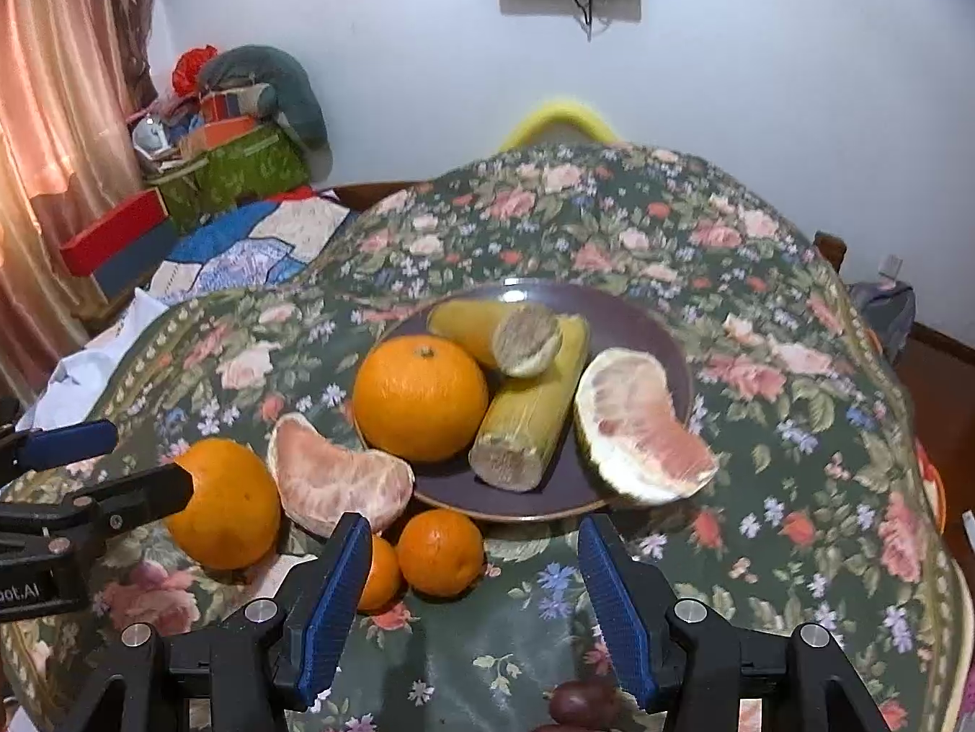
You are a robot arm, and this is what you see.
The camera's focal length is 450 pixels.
Looking at the orange seen at column 419, row 389, how wide is it in millimetres? about 63 mm
